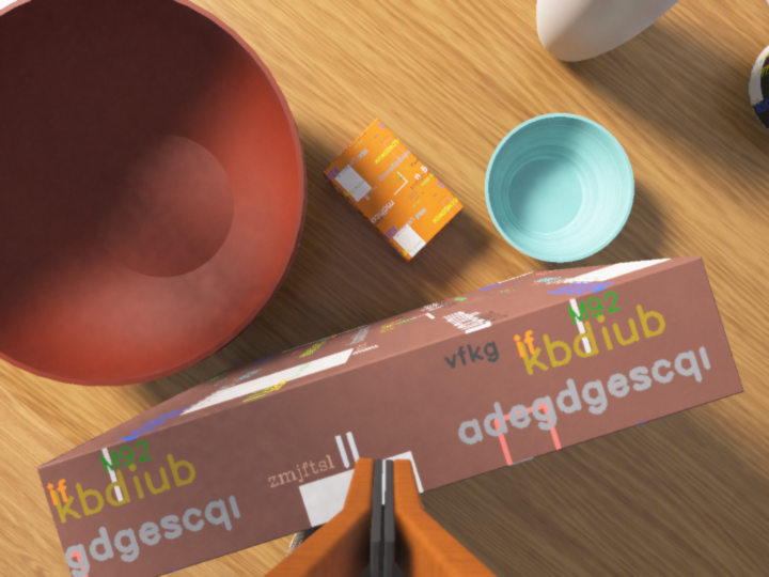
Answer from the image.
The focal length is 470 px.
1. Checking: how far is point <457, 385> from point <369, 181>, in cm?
20.8 centimetres
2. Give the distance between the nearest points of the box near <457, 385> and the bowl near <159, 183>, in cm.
1.3 centimetres
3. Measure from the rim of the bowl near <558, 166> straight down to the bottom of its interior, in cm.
2.9 centimetres
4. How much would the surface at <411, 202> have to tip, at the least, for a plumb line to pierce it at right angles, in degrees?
0 deg
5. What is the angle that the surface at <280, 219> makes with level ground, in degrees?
42 deg
